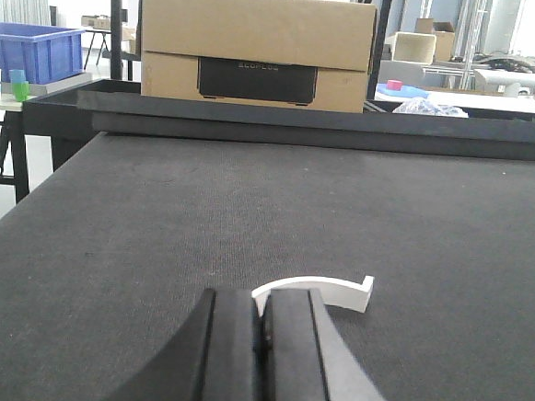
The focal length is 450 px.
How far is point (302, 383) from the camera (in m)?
0.078
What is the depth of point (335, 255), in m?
0.497
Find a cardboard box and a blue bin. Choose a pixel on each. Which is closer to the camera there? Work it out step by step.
Cardboard box: pixel (221, 46), depth ≈ 89.9 cm
Blue bin: pixel (47, 51), depth ≈ 148.4 cm
Depths: 89.9 < 148.4
Answer: cardboard box
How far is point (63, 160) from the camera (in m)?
1.366
